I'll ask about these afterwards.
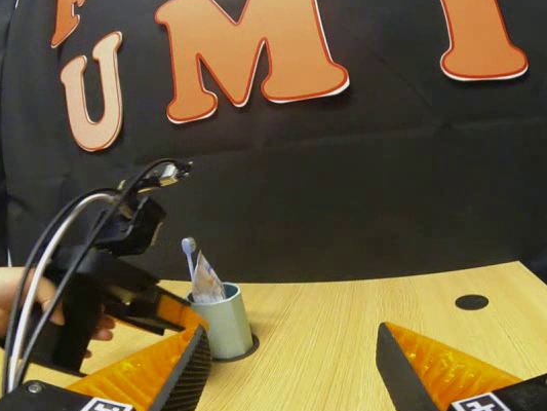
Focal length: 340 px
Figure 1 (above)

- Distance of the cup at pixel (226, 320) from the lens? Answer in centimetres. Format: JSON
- {"result_cm": 39.0}
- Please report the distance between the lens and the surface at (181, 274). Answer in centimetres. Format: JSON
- {"result_cm": 72.9}
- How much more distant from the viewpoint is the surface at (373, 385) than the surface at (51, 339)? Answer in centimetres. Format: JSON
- {"result_cm": 8.8}
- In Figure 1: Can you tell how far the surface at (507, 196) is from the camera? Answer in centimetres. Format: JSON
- {"result_cm": 43.8}
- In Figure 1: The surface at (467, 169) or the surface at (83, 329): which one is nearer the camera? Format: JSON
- {"result": "surface at (83, 329)"}
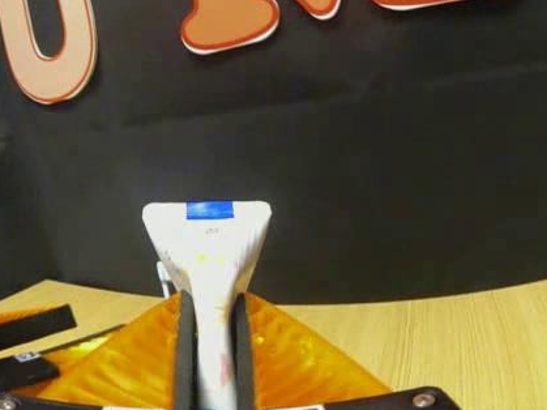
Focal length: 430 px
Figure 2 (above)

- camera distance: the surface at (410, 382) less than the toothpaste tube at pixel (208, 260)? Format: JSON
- {"result": false}
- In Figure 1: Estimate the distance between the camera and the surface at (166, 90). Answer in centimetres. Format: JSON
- {"result_cm": 58.5}
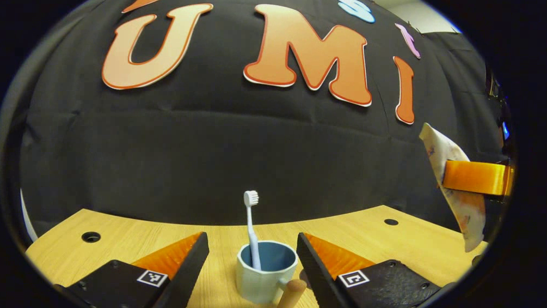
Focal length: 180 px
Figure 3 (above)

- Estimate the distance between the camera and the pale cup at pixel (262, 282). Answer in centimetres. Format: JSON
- {"result_cm": 16.1}
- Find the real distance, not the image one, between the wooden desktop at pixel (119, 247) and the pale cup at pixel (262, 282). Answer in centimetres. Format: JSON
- {"result_cm": 33.2}
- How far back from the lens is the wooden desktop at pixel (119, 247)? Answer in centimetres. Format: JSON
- {"result_cm": 21.4}
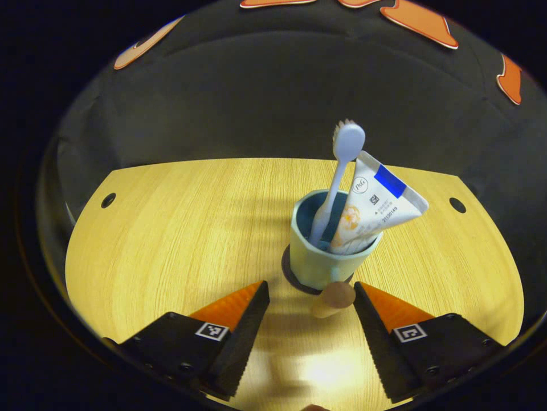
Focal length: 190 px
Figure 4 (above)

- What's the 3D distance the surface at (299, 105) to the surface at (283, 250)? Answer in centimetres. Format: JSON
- {"result_cm": 25.4}
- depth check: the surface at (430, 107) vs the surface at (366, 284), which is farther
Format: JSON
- {"result": "surface at (430, 107)"}
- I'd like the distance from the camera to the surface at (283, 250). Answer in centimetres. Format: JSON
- {"result_cm": 23.6}
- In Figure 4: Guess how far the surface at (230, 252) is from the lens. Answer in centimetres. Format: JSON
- {"result_cm": 23.8}
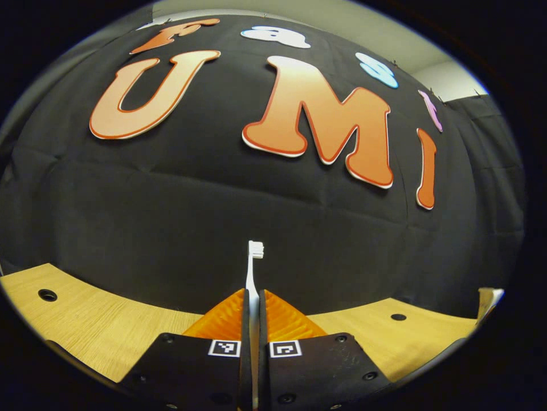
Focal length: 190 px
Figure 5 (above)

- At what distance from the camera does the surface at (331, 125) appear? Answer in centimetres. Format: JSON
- {"result_cm": 34.6}
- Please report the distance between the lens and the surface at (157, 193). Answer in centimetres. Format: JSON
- {"result_cm": 27.2}
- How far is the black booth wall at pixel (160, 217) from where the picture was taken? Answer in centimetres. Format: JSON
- {"result_cm": 27.5}
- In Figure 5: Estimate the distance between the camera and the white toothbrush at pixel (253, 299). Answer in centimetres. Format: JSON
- {"result_cm": 11.9}
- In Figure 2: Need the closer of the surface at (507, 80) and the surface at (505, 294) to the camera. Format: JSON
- {"result": "surface at (507, 80)"}
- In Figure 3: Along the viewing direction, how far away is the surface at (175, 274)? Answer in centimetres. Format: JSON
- {"result_cm": 6.5}
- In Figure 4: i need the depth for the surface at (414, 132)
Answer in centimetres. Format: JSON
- {"result_cm": 25.1}
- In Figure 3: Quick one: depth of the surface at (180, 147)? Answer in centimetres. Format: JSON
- {"result_cm": 34.7}
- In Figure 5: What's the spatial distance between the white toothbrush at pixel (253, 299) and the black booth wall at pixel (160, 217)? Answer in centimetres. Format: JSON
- {"result_cm": 24.9}
